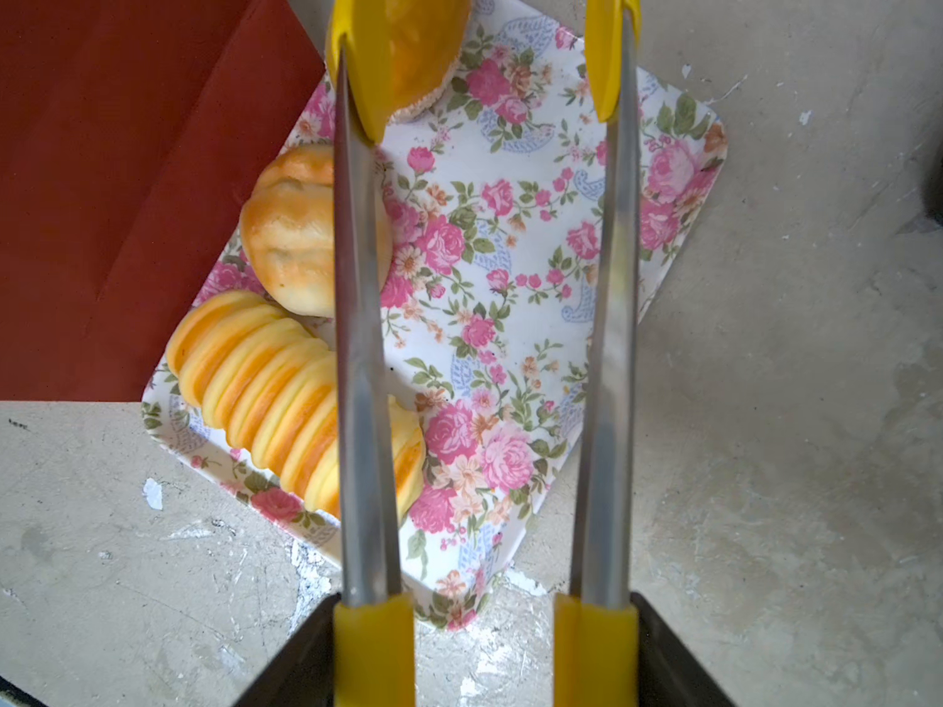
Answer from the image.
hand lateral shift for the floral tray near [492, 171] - Right: 0.2 in.
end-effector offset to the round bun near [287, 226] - Left: 3.6 in, then up: 2.3 in, then forward: 5.6 in.
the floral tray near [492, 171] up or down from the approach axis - Up.
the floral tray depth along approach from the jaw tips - 8.0 in.
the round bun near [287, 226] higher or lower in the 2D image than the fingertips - Higher.
